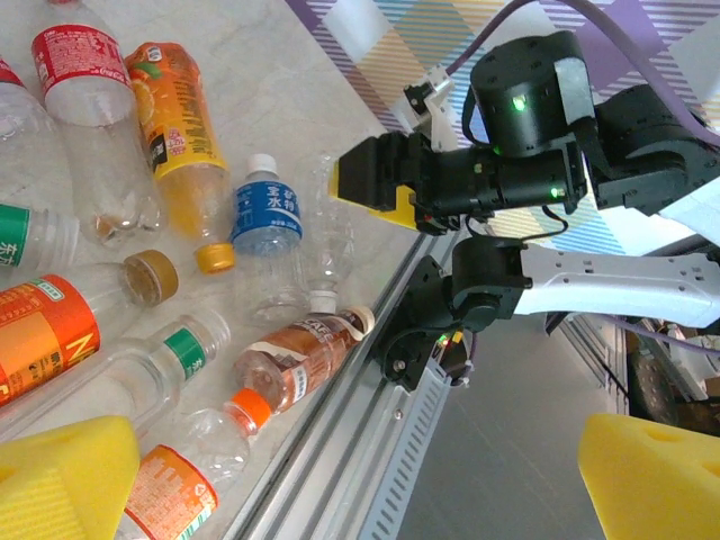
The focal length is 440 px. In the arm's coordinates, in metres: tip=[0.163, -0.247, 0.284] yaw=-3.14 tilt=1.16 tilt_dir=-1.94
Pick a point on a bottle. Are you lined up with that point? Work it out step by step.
Bottle: pixel (191, 173)
Spot straight below the gripper: (72, 513)
Offset right in the picture ≈ 0.002 m
Offset up in the picture ≈ 0.238 m
Picture right, in the arm's axes = (cos(yaw), sin(yaw)) = (cos(-3.14), sin(-3.14)) = (-1.000, -0.002)
Picture up, in the arm's axes = (-sin(yaw), cos(yaw)) = (0.002, -1.000)
Move = offset right × picture right + offset up × picture up = 0.002 × (-1.000, -0.002) + 0.238 × (0.002, -1.000) = (-0.002, -0.238) m
New position = tip + move = (0.163, -0.247) + (-0.002, -0.238) = (0.161, -0.485) m
Distance to move = √((-0.002)² + (-0.238)²) = 0.238 m
Lined up (within 0.02 m)? 0.238 ≥ 0.02, so no
